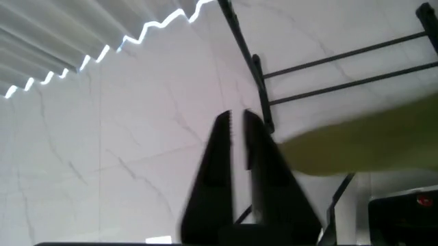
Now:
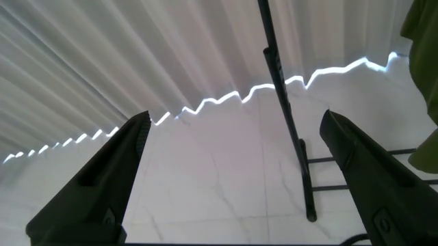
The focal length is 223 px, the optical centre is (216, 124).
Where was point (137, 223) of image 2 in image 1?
[105, 166]
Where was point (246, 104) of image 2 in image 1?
[194, 23]
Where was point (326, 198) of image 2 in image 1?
[282, 109]
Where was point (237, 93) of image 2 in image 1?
[181, 11]
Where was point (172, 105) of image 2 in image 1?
[110, 36]
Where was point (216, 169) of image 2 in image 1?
[174, 99]
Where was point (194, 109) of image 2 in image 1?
[136, 38]
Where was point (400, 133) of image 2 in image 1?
[348, 35]
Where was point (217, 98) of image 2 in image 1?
[160, 21]
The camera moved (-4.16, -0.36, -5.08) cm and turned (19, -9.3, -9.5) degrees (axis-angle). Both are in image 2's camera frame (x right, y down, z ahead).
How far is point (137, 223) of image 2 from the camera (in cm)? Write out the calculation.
Same point in image 1: (105, 166)
Lens distortion: small
With the camera's turn undone = (105, 166) rotated by (-19, 9.3, 9.5) degrees = (126, 227)
Disparity in x = 126 - 137 = -11 px
Pixels from centre = 126 - 216 = -90 px
Depth = (focal length * move right - pixels from centre * move ahead) / disparity = (223 * (-4.16) - (-90) * (-5.08)) / (-11) = (-927.68 - 457.2) / (-11) = -1384.88 / (-11) = 125.9 cm
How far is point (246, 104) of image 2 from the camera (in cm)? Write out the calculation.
Same point in image 1: (194, 23)
Lens distortion: small
With the camera's turn undone = (194, 23) rotated by (-19, 9.3, 9.5) degrees = (240, 104)
Disparity in x = 240 - 246 = -6 px, too small to triangulate
Depth ~ 147.8 cm
